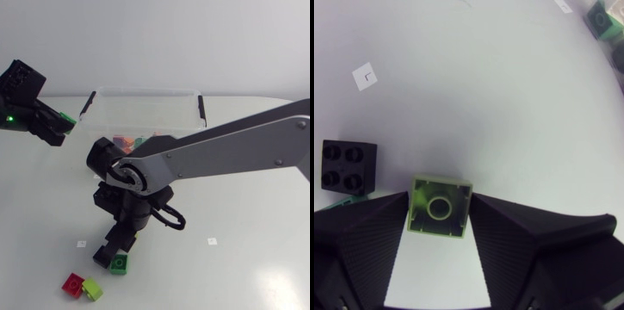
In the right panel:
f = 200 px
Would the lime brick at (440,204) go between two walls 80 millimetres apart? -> Yes
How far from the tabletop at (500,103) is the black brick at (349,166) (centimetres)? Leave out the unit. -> 10.3
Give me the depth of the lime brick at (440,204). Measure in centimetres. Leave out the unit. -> 12.0
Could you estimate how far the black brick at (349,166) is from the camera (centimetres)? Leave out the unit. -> 10.6
